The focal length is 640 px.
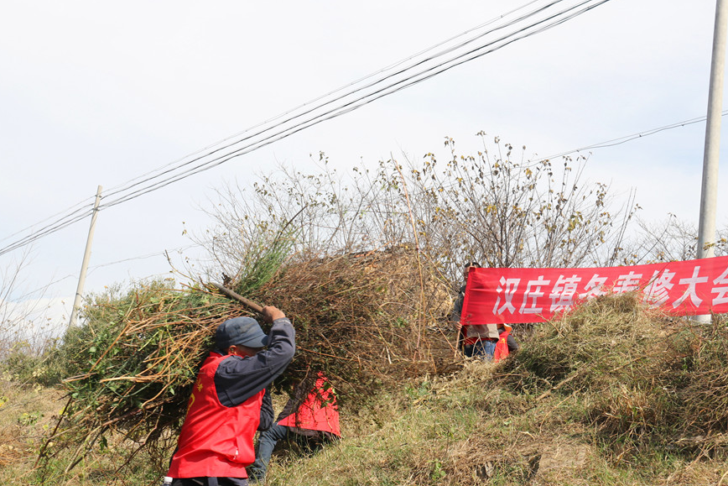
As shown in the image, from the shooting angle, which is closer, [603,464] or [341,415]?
[603,464]

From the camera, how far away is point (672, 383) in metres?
5.31

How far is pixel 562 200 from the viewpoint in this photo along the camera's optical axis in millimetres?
11855

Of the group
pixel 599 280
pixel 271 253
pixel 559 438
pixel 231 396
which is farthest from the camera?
pixel 599 280

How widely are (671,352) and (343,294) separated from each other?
303cm

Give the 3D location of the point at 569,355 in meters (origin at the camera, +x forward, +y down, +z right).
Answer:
(6.49, 1.13, 2.07)

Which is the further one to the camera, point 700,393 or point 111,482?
point 111,482

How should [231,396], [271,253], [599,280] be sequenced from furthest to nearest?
1. [599,280]
2. [271,253]
3. [231,396]

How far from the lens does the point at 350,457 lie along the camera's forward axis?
557cm

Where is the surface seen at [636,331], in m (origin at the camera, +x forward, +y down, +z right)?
(6.47, 0.89, 2.71)

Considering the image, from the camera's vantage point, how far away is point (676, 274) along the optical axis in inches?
289

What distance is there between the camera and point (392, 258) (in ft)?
16.2

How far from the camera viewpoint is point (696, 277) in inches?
281

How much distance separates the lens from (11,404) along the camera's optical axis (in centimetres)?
979

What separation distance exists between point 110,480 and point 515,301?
507cm

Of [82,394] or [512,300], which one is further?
[512,300]

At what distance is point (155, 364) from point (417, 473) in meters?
2.38

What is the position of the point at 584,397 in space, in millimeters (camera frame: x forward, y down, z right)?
(5879, 1405, 1998)

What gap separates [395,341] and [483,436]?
1.48 m

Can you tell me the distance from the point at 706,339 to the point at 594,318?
1.58 metres

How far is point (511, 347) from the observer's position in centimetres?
818

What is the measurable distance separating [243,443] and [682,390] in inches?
140

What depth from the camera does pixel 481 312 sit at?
817cm
